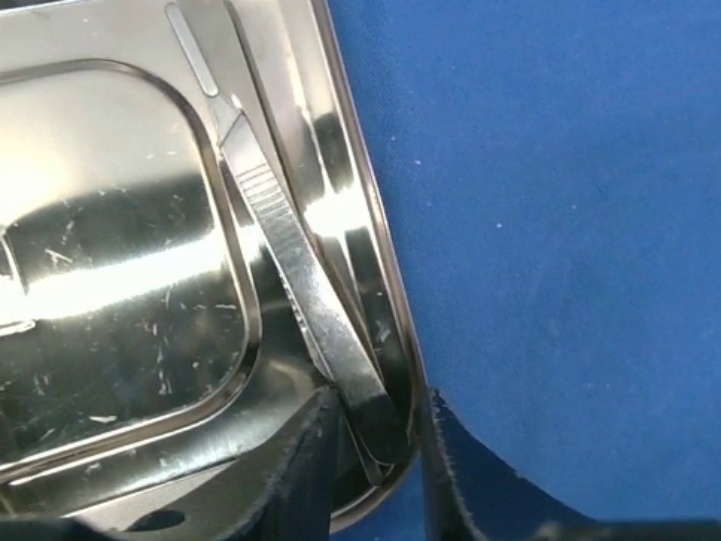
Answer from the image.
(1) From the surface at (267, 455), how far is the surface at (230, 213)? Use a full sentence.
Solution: The Euclidean distance from the surface at (267, 455) to the surface at (230, 213) measures 2.5 inches.
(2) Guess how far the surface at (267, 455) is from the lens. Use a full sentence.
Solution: From where the picture was taken, the surface at (267, 455) is about 3.9 inches away.
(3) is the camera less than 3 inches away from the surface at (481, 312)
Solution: No.
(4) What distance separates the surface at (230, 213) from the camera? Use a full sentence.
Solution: From the lens, the surface at (230, 213) is about 5.6 inches away.
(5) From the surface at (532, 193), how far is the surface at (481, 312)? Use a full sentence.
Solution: The direct distance between the surface at (532, 193) and the surface at (481, 312) works out to 1.4 inches.
